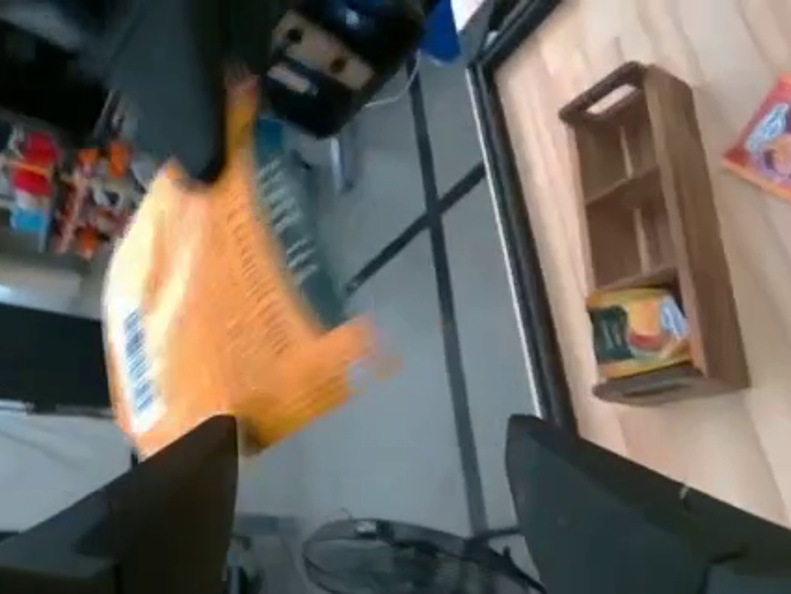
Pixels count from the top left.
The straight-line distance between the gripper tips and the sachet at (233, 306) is 4 cm.
